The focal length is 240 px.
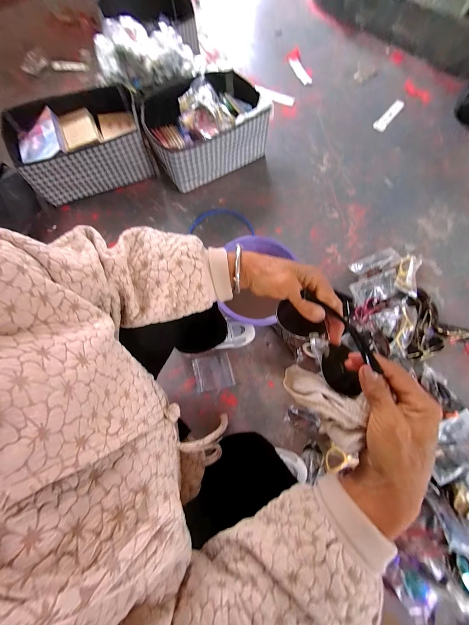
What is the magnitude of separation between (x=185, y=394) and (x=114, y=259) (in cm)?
53.8

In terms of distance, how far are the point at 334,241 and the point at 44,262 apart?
0.927 m

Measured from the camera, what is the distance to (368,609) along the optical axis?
18.3cm

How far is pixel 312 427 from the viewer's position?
2.312 ft

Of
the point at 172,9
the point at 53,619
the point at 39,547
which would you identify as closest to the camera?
the point at 53,619

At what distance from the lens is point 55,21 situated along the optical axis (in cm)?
140.9

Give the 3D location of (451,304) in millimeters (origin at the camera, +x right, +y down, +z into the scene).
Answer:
(771, -27, 869)

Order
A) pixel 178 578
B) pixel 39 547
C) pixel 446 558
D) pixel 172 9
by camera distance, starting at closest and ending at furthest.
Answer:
pixel 39 547 → pixel 178 578 → pixel 446 558 → pixel 172 9

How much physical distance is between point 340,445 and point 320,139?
52.16 inches

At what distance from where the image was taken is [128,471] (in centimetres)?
17.6

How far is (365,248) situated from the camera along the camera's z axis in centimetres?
92.6

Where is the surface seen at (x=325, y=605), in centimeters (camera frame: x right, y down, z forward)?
(6.7, 21.6, 18.0)

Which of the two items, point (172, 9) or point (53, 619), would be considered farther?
point (172, 9)

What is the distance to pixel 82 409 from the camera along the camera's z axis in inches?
6.30

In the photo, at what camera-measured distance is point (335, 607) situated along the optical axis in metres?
0.179

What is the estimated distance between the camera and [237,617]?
19.1 cm

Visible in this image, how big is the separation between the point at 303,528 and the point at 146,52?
154.5cm

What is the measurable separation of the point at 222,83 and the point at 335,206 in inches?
27.21

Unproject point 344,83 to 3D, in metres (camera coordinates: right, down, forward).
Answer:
(0.595, -1.236, 1.318)

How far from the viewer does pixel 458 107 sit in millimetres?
1245

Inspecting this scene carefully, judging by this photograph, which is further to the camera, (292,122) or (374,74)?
(374,74)

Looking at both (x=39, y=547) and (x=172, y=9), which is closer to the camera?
(x=39, y=547)

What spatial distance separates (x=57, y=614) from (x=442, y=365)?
3.284 feet
